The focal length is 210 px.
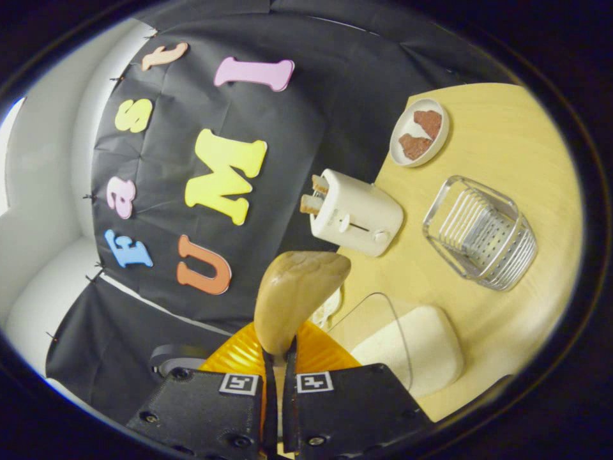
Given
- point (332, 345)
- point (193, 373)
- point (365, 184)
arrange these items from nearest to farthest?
point (193, 373), point (332, 345), point (365, 184)

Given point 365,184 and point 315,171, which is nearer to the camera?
point 365,184

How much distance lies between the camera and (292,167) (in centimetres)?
63.9

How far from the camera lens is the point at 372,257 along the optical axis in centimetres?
44.2

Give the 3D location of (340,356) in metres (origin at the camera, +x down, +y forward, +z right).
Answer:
(0.073, 0.086, 0.020)

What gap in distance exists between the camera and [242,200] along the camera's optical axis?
70.4cm

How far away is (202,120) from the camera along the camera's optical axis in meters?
0.581

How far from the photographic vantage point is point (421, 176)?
358 mm

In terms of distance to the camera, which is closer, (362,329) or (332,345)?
(332,345)

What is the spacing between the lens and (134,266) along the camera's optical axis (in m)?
0.821

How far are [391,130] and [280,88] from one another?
388 millimetres

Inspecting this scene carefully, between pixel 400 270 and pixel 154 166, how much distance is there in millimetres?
952

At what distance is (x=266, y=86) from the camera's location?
1.644 ft

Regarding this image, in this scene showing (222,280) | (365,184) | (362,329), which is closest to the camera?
(362,329)

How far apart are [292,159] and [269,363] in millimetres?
642

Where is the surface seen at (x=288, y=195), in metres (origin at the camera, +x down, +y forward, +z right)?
(-0.132, 0.682, -0.058)

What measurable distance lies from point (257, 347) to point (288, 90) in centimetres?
71.7

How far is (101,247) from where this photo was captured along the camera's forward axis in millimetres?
784

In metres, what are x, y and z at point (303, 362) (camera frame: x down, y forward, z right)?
(0.073, 0.081, 0.001)

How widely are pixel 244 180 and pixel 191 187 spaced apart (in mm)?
235

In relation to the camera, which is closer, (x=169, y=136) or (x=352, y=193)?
(x=352, y=193)

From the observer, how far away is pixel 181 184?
0.690 m

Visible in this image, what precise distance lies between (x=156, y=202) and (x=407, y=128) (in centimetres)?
97.2
